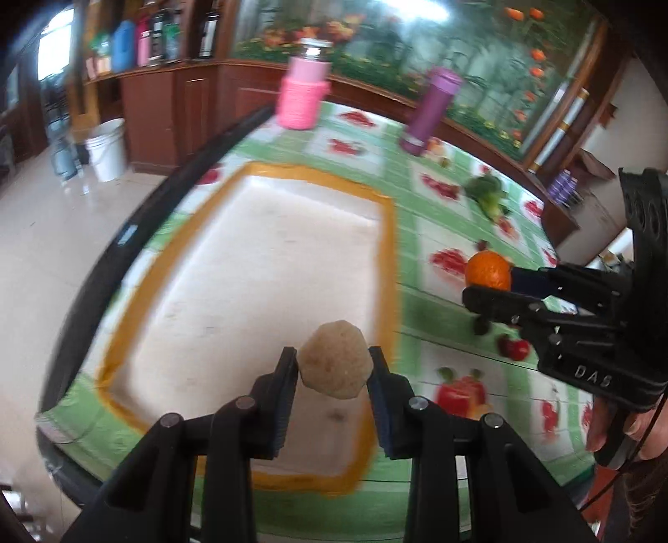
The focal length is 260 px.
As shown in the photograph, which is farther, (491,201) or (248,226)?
(491,201)

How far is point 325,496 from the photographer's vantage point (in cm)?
13.9

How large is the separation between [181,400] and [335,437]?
0.381 feet

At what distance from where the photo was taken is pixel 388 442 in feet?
0.215

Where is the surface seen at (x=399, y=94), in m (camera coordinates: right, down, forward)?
(0.338, -0.946, 0.959)

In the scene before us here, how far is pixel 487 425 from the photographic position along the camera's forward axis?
2.33 inches

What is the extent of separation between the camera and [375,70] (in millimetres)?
899

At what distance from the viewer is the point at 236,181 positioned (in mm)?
259

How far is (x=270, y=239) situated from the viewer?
0.253 m

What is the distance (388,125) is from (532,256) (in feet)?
1.494

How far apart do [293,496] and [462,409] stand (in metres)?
0.174

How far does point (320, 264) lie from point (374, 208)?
0.101 metres

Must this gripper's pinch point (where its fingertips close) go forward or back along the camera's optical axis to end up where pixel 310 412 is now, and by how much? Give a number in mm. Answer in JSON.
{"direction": "forward", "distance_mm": 43}

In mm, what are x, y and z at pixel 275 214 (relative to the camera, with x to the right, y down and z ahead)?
(-61, -82, 274)

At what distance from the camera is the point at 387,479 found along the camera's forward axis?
0.512 ft

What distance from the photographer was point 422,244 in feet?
1.041

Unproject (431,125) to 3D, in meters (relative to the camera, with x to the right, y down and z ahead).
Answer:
(0.213, -0.339, 0.429)

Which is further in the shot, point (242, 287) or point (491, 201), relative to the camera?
point (491, 201)

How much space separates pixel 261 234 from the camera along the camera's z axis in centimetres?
25.4

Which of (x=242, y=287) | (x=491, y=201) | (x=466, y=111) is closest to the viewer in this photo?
(x=242, y=287)

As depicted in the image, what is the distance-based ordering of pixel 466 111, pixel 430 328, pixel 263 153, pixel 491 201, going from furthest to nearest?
pixel 466 111
pixel 491 201
pixel 263 153
pixel 430 328

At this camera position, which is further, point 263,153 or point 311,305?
point 263,153

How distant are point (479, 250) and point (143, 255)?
441mm

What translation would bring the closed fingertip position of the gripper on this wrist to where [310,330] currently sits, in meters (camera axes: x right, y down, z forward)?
(-0.016, 0.001, 0.081)

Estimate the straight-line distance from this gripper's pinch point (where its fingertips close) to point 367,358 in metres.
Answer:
0.032

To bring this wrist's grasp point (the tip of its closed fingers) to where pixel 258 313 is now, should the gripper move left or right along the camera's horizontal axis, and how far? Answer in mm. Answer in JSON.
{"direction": "left", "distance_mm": 60}

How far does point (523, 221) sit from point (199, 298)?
72.6cm
